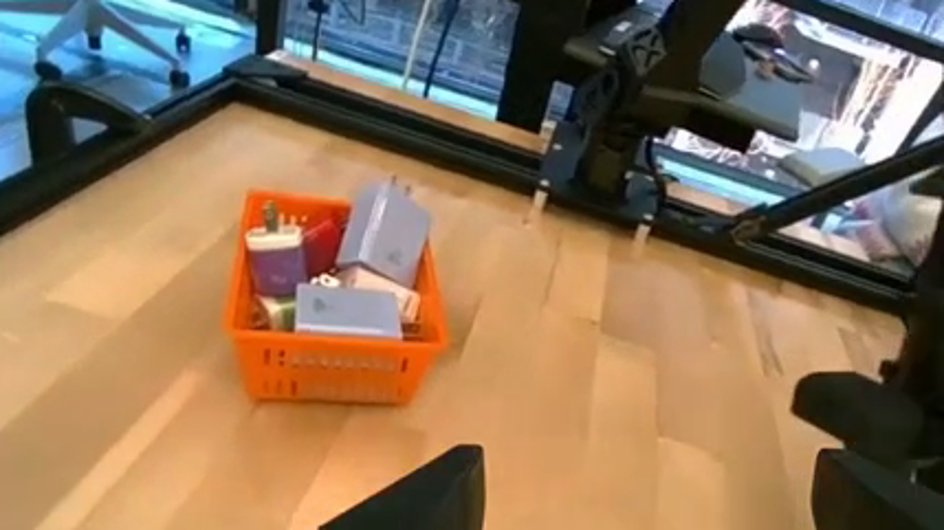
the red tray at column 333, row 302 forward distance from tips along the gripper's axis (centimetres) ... 28.0
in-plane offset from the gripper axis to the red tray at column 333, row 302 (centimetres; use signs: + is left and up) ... (14.7, -5.2)
